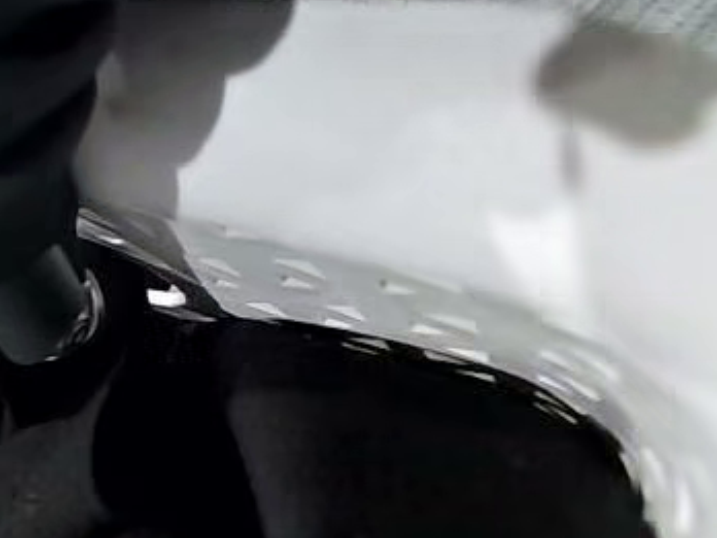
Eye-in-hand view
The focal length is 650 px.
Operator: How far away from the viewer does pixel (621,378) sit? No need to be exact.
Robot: I'd estimate 3 in.
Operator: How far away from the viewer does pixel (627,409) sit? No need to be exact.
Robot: I'd estimate 4 in.
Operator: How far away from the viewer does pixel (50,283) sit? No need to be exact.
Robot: I'd estimate 3 in.
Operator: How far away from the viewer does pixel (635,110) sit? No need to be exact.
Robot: I'd estimate 3 in.
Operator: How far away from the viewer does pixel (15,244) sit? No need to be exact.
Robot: I'd estimate 3 in.
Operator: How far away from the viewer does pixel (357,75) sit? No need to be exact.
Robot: I'd estimate 3 in.
